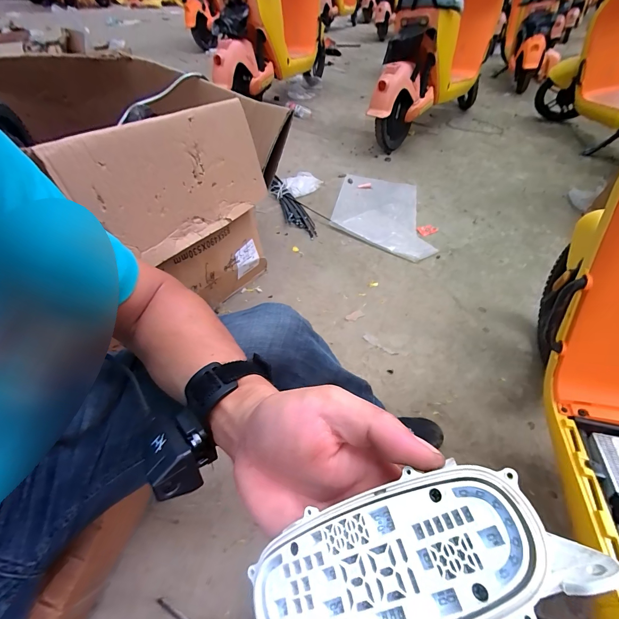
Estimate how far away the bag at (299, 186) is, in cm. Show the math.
Endpoints: (287, 191), (317, 178)
Actual span: about 15.2 cm
Span in the image = sqrt((317 - 287)^2 + (191 - 178)^2) = 33 px
Focal length: about 310 px
Depth = focal length * actual span / span in the image = 310 * 15.2 / 33 = 142.8 cm
